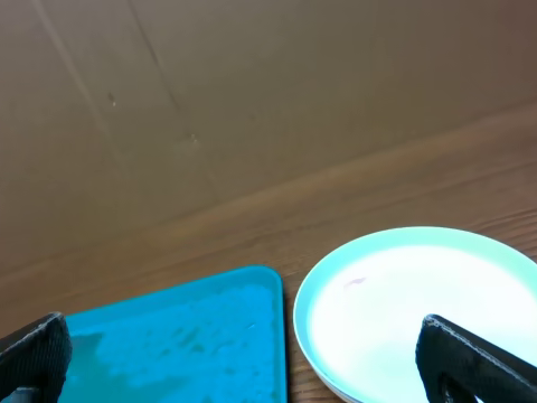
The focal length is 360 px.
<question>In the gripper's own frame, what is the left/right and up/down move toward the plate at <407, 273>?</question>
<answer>15.0 cm right, 12.7 cm down</answer>
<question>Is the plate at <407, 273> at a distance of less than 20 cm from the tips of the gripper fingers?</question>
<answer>nope</answer>
